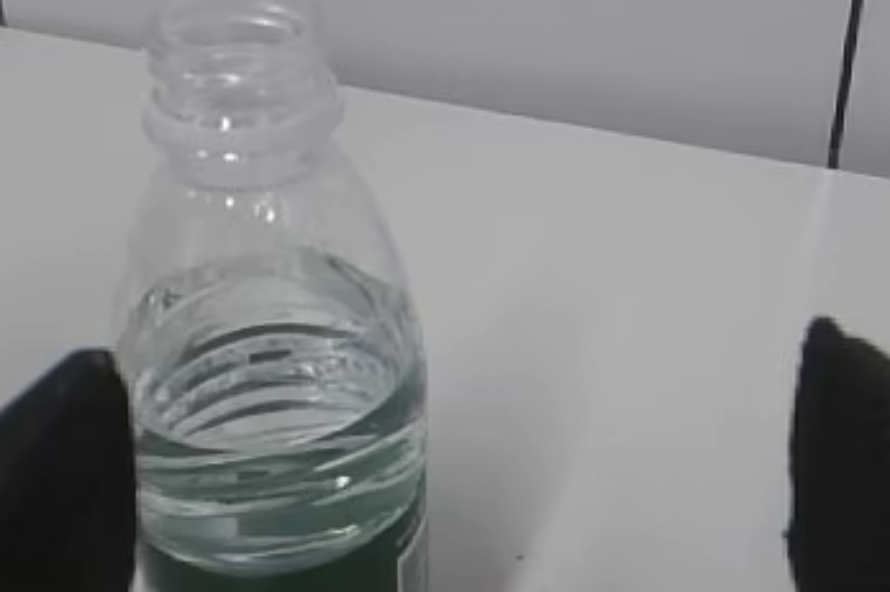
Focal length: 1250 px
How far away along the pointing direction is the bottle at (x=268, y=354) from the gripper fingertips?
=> 8.8 cm
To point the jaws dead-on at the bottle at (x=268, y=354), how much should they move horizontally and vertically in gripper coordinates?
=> 3.3 cm left / 5.3 cm down
